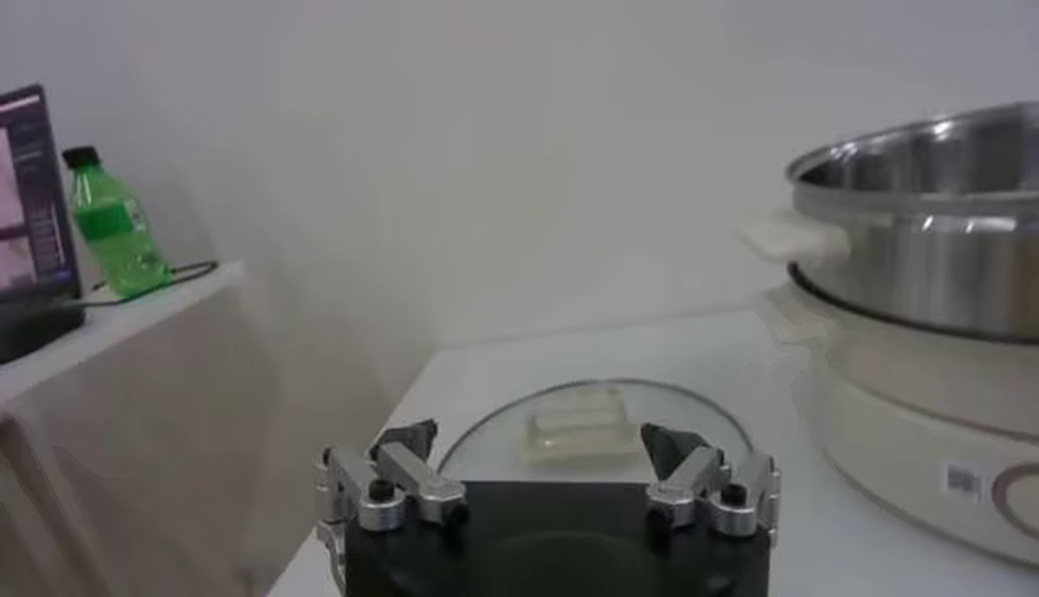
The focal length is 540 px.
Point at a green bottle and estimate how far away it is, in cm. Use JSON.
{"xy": [106, 208], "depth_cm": 57.3}
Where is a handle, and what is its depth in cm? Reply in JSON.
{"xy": [788, 237], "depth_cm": 33.5}
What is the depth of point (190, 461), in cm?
101.1
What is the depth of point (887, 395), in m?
0.328
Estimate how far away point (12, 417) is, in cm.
106.0
